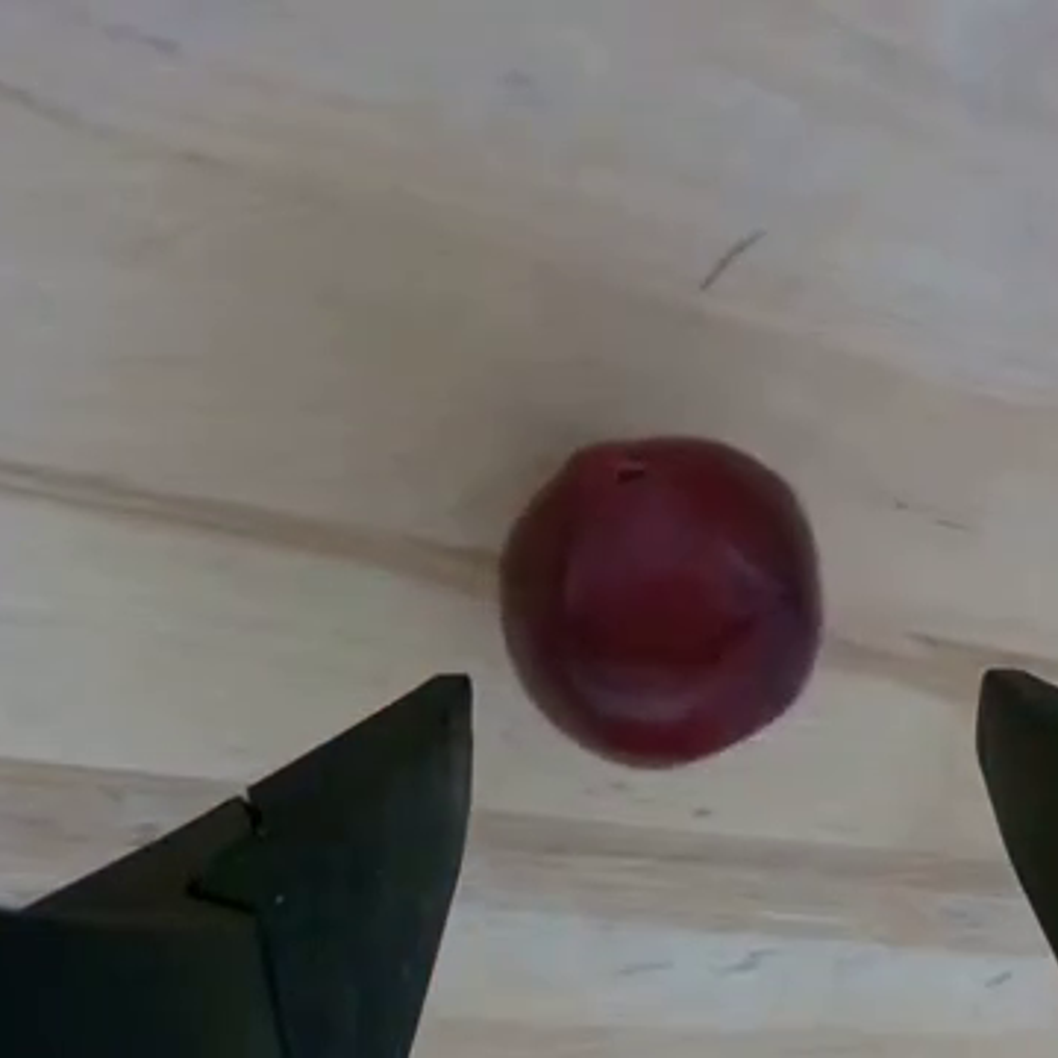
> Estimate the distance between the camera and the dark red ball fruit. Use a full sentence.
From the viewpoint of this photo, the dark red ball fruit is 12 centimetres away.
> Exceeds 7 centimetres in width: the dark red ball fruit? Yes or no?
no
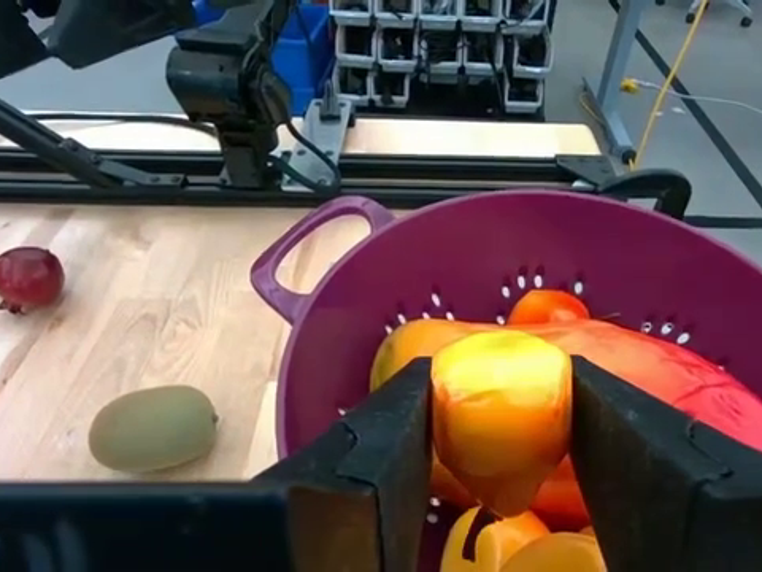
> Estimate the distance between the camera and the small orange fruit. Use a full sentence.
From the viewpoint of this photo, the small orange fruit is 9 centimetres away.
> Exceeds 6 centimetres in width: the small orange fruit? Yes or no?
no
